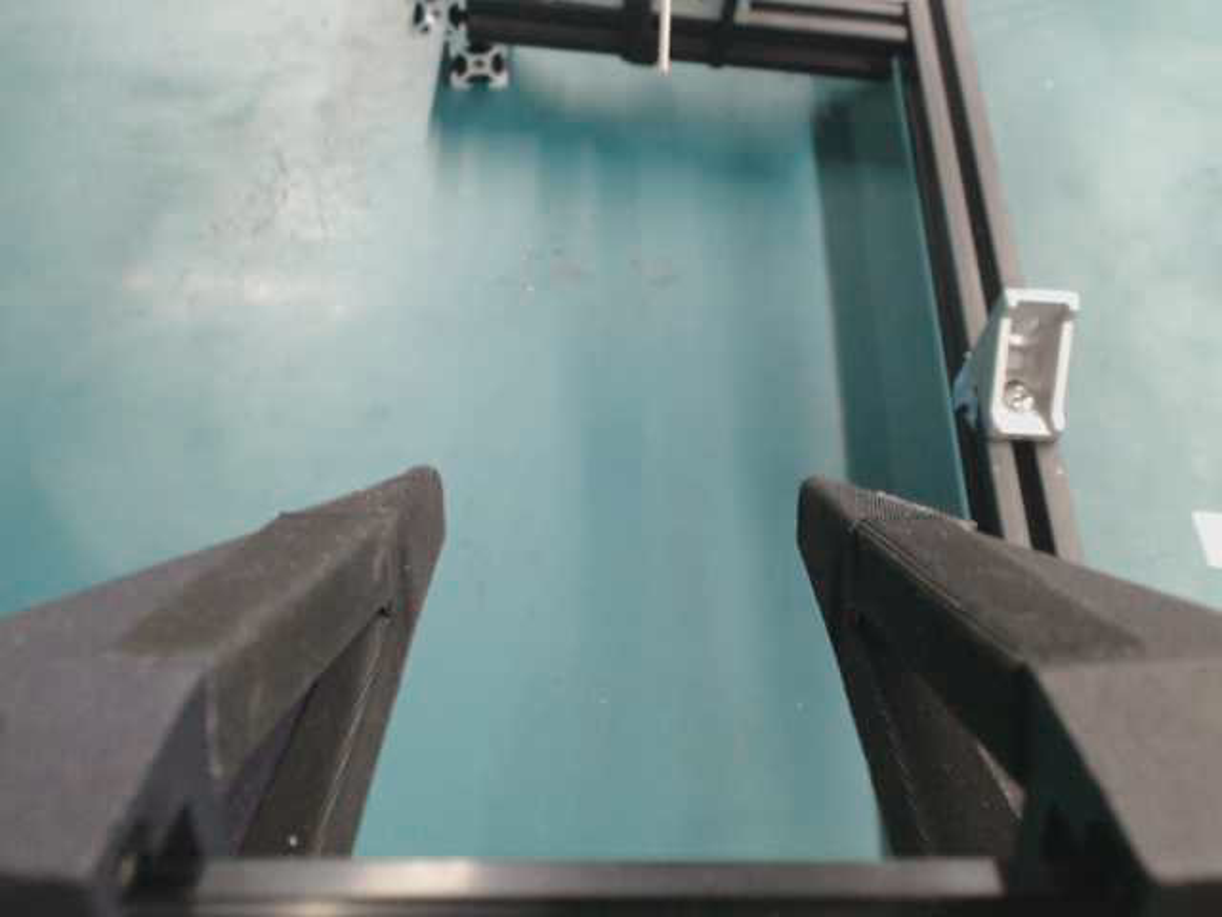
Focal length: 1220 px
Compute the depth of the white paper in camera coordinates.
343mm
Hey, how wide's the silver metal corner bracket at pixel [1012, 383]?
25mm
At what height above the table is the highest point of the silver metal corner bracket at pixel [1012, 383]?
61mm
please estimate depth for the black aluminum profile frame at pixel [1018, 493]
303mm
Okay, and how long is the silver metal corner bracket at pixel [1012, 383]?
38mm
